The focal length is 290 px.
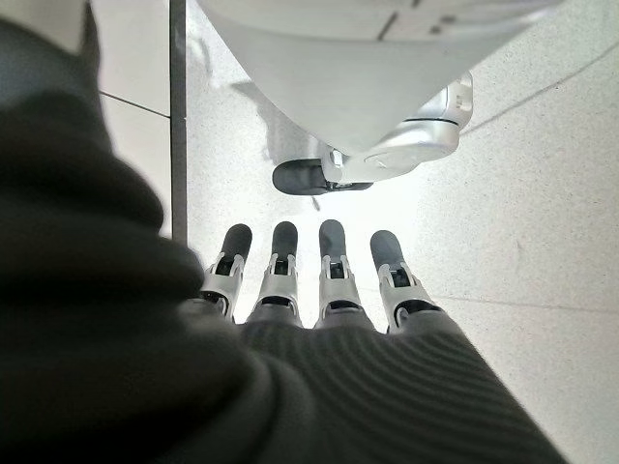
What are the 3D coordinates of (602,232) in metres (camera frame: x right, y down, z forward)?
(0.561, -0.004, 0.492)

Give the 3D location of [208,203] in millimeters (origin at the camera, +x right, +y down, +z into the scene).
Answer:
(-151, -62, 570)

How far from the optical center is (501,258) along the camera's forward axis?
52.7 cm

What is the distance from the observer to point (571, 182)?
19.33 inches

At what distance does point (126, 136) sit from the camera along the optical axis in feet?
1.26

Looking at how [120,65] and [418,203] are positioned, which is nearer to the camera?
[120,65]

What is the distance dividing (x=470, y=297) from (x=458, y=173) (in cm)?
23.5

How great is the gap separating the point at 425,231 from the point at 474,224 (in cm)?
8.6

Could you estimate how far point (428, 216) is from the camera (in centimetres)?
53.5

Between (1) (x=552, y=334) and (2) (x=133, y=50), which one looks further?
(1) (x=552, y=334)

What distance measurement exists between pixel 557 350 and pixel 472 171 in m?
0.38

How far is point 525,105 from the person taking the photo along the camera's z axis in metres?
0.48

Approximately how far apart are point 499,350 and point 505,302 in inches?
3.86

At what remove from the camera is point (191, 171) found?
562mm

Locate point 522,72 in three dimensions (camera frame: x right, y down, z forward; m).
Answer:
(0.402, -0.273, 0.476)

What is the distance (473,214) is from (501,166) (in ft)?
0.30

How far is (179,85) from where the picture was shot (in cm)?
50.7

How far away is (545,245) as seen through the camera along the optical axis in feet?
1.68

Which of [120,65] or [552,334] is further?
[552,334]

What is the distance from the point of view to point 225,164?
55.5 centimetres

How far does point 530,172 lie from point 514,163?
0.106ft
